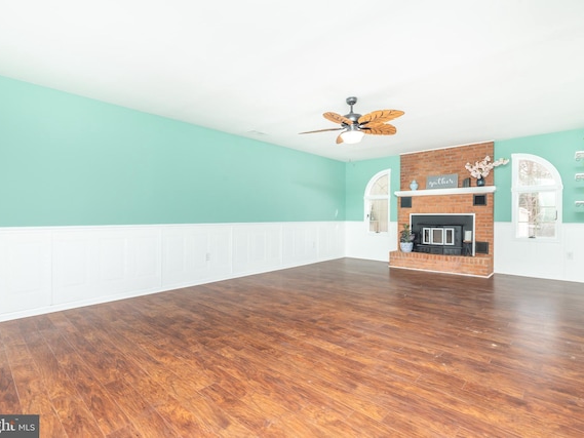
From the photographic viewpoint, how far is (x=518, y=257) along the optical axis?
18.3 feet

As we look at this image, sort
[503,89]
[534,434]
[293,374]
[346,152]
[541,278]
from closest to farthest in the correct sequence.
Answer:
[534,434], [293,374], [503,89], [541,278], [346,152]

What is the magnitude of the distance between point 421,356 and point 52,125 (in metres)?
4.52

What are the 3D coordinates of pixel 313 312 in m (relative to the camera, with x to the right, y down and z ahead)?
(0.25, 1.07, 3.53)

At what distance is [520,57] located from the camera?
2782 millimetres

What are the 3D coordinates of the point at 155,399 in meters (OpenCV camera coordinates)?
(-0.81, 1.08, 1.86)

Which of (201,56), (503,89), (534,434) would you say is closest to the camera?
(534,434)

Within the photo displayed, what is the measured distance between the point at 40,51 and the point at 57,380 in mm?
2761

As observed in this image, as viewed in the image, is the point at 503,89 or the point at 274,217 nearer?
the point at 503,89

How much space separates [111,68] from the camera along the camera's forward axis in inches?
122

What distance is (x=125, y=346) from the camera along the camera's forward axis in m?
2.64

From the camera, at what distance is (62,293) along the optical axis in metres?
3.68

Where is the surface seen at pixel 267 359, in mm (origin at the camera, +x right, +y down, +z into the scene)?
(-187, 1078, 2378)

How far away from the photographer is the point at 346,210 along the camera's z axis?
8.20 meters

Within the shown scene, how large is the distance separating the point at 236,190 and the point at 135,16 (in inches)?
137

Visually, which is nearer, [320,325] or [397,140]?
[320,325]

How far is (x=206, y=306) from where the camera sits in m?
3.81

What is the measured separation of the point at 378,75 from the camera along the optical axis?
10.3 feet

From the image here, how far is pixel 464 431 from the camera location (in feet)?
5.08

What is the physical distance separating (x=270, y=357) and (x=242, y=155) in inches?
161

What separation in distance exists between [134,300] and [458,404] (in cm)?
380

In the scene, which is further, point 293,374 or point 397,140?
point 397,140

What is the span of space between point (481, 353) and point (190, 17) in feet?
11.2
